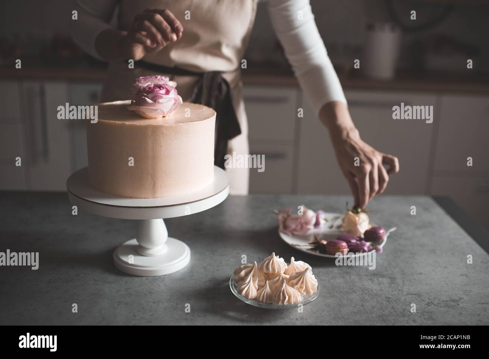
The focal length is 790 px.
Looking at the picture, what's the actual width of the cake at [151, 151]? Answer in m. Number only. 0.20
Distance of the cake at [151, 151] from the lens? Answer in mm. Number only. 1270
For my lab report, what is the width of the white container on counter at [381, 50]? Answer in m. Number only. 0.12
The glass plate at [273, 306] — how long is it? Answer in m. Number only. 0.13
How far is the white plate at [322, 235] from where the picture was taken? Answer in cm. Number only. 148
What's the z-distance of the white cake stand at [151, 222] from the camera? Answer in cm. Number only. 135
